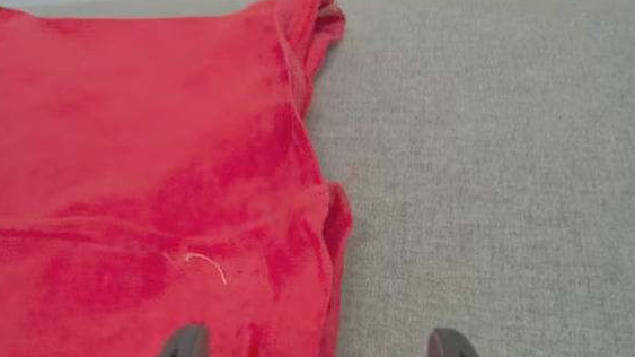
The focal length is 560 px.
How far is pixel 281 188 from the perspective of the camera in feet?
0.667

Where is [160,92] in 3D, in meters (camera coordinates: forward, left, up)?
(0.262, 0.073, 0.040)

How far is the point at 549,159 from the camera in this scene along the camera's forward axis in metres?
0.216

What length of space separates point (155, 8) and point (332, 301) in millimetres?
246

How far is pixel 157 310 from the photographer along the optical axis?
0.168 meters

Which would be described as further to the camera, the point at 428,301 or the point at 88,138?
the point at 88,138

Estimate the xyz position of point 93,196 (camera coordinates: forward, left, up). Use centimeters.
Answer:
(20.4, 8.3, -0.7)

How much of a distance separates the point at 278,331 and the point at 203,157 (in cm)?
8.6

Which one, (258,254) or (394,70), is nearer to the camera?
(258,254)

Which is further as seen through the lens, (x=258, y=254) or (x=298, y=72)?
(x=298, y=72)

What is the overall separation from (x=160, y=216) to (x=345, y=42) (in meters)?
0.138

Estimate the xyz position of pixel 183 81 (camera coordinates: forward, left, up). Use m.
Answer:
(0.266, 0.063, 0.045)

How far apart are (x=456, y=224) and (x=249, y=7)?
167 mm

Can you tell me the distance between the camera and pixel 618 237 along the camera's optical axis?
0.618ft

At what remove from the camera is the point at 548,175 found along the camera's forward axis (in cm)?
21.0

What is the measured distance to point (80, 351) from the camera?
162 mm

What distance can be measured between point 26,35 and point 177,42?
3.78 inches

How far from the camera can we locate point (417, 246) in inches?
7.46

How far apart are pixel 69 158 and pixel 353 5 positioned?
0.555 ft

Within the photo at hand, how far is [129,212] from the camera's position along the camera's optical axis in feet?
0.642

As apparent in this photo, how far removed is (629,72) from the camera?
0.253 meters
